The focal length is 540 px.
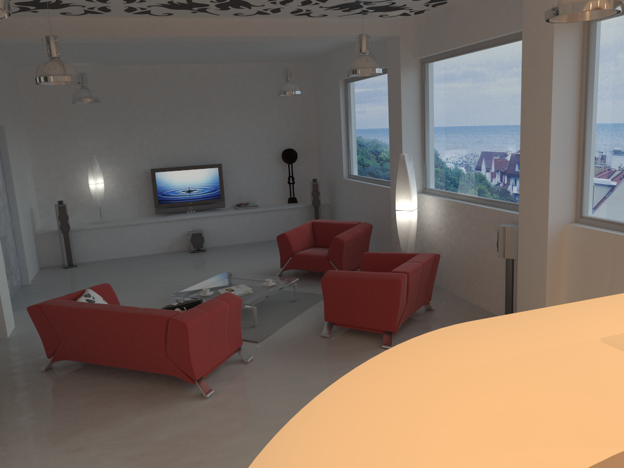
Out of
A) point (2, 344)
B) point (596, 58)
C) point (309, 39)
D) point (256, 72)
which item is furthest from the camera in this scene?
point (256, 72)

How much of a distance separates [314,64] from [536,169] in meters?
7.05

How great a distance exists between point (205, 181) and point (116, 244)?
2052mm

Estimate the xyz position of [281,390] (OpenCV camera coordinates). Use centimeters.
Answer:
(-26, 134, 461)

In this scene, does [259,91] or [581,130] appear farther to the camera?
[259,91]

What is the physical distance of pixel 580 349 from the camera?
1.06 metres

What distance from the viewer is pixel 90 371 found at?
5214 mm

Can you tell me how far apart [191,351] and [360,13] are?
445 centimetres

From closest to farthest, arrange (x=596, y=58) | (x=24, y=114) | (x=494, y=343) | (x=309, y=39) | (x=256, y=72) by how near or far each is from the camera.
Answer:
(x=494, y=343) < (x=596, y=58) < (x=309, y=39) < (x=24, y=114) < (x=256, y=72)

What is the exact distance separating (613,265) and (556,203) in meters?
0.72

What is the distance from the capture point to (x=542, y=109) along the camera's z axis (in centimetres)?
477

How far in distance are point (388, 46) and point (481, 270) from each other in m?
3.33

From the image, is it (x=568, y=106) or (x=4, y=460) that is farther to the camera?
(x=568, y=106)

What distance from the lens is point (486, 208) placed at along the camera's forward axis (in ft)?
19.8

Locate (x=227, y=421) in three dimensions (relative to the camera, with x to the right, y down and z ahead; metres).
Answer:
(-0.65, 1.45, 4.18)

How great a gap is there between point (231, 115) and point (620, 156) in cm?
779

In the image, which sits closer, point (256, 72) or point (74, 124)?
point (74, 124)

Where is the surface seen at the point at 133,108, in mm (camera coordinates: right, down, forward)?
(-3384, -2381, 10225)

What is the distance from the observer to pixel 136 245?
10.1 metres

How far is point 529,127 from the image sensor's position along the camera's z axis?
195 inches

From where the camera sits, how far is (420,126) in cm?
740

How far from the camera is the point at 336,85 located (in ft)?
32.8

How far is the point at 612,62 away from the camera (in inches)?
174
